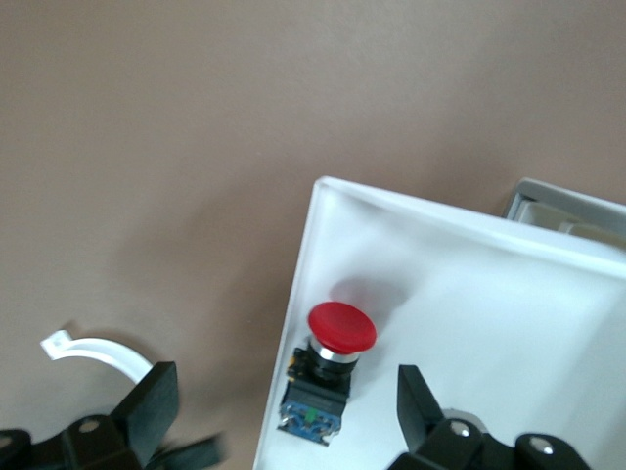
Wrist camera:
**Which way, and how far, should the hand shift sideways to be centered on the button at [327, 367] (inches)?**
Right by 0.7 inches

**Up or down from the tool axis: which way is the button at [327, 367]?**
Down

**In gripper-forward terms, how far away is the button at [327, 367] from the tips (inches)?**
Approx. 1.9 inches

